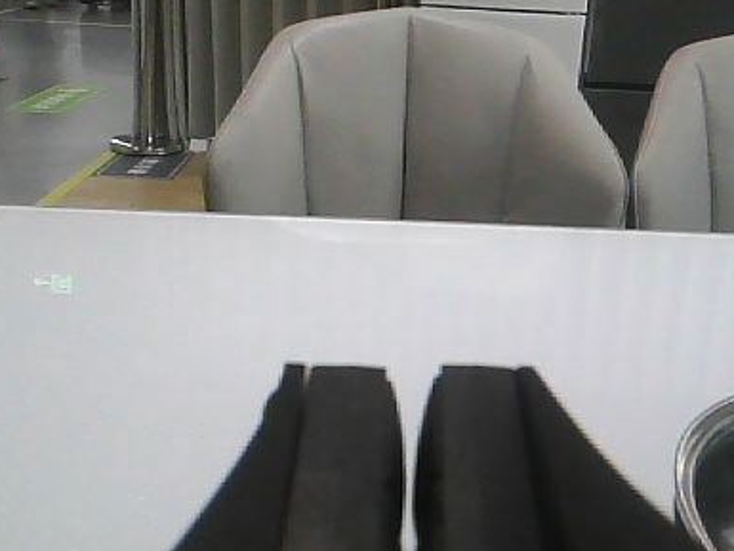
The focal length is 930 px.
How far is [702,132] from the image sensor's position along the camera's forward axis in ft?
3.678

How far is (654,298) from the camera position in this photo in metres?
0.725

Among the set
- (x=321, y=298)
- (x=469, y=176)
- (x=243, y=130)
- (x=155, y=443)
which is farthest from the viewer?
(x=469, y=176)

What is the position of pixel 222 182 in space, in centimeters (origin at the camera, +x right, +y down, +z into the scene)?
(-15.8, -10.2, 102.3)

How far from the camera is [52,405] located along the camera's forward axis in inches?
21.45

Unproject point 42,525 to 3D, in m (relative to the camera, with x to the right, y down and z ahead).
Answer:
(-0.148, 0.113, 0.446)

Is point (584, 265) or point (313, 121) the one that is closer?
point (584, 265)

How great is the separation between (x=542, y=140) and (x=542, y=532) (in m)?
1.037

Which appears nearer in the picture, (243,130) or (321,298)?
(321,298)

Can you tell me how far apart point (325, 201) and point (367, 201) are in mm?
54

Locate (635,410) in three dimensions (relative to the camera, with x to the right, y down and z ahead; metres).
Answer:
(0.160, 0.080, 0.560)

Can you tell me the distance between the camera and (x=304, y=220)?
2.827ft

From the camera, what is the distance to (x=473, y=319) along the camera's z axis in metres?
0.676

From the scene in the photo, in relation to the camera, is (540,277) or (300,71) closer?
(540,277)

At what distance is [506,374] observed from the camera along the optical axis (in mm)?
111

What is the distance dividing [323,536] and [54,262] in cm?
68.6

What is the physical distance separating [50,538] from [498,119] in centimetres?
80.8

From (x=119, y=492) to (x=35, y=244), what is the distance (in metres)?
0.343

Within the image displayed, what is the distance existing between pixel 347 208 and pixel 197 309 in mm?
490

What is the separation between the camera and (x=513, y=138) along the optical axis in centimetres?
111.4

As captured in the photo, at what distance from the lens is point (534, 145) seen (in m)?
1.096

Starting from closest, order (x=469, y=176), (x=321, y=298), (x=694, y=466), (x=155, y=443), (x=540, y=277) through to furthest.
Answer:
1. (x=694, y=466)
2. (x=155, y=443)
3. (x=321, y=298)
4. (x=540, y=277)
5. (x=469, y=176)

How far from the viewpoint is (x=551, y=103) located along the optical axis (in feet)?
3.591
